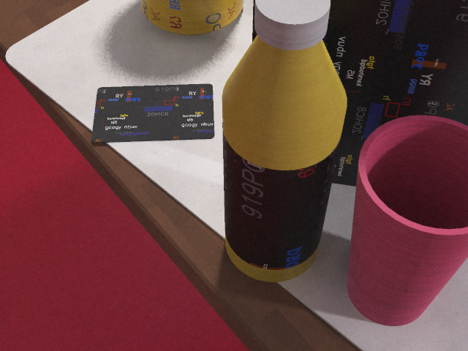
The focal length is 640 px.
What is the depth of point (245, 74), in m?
0.278
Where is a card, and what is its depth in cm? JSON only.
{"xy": [153, 113], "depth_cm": 46.3}
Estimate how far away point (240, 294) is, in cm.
37.8
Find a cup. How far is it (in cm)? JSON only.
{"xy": [420, 193], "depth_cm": 34.4}
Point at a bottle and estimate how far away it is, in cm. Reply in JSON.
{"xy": [281, 140], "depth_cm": 28.0}
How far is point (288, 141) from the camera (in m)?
0.280
